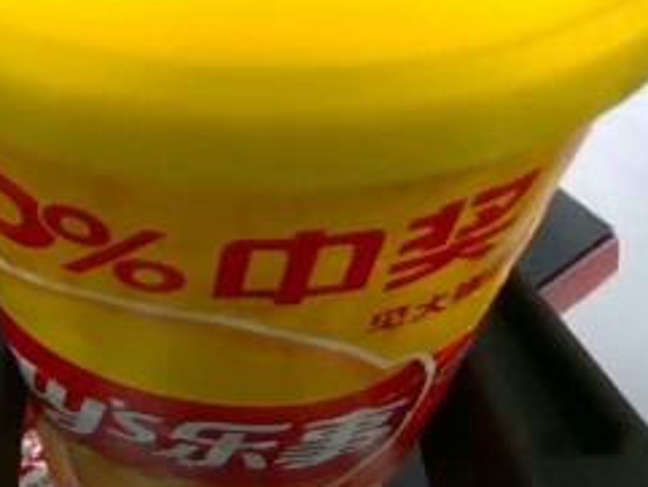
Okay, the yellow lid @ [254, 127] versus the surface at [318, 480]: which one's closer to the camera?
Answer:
Looks like the yellow lid @ [254, 127].
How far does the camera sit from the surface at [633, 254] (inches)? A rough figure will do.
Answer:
66 in.
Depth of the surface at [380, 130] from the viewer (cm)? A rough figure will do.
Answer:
The surface at [380, 130] sits about 4 cm away.
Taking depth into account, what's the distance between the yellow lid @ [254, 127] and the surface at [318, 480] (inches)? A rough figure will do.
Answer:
That's roughly 2 in.
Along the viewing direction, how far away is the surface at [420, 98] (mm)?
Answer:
Approximately 45 mm.
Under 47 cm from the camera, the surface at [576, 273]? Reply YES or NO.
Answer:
NO
